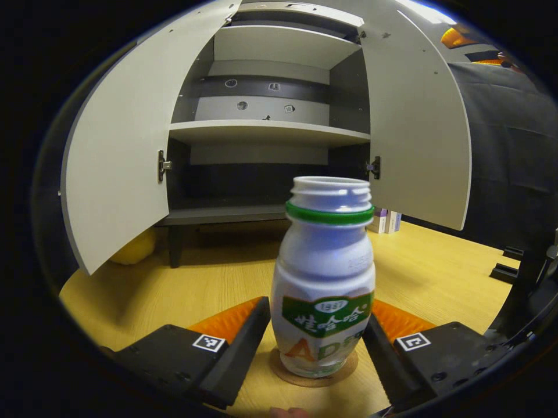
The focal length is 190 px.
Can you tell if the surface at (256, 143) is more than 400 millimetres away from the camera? yes
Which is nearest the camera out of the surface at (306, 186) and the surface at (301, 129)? the surface at (306, 186)
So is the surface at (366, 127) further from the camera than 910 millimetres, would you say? no
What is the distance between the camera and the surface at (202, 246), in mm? 493 millimetres
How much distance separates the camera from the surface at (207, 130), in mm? 336 millimetres
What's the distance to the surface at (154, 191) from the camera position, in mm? 261 millimetres
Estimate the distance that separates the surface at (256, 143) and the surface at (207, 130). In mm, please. 221 millimetres
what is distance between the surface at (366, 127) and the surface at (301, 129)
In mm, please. 217 millimetres
